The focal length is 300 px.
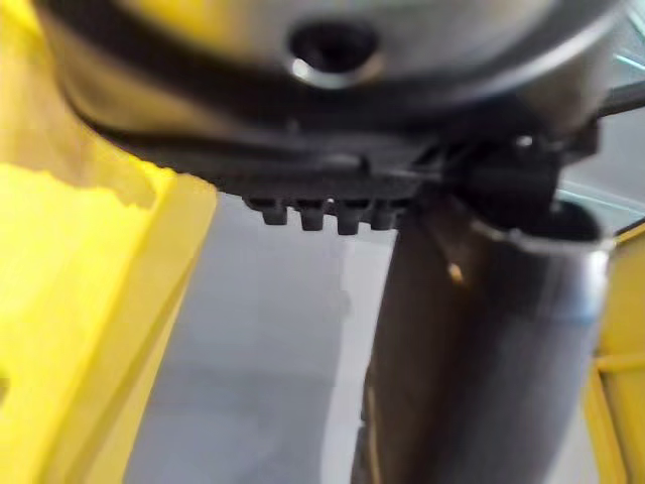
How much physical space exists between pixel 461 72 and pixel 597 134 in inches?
1.09

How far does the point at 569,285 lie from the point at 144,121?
6.7 centimetres

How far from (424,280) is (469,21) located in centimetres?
3.8

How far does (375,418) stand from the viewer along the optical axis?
0.07 meters

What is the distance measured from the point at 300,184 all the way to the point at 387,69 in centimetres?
2.4

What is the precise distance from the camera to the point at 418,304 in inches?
2.09

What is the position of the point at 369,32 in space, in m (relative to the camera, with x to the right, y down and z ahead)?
(0.005, -0.032, 0.042)

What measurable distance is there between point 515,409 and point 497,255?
0.02 m

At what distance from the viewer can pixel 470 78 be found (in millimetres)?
41

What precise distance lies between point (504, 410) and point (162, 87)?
0.07 meters

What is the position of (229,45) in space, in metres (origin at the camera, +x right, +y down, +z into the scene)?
(-0.015, -0.030, 0.042)

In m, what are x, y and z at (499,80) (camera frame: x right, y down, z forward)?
(0.022, -0.024, 0.041)

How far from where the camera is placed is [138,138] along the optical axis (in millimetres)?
50

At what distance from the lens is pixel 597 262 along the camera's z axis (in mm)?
41

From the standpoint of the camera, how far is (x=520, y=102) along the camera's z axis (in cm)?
4.2

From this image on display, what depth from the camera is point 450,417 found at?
49 millimetres

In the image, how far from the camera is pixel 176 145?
4.9 centimetres

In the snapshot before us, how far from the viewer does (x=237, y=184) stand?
62 mm
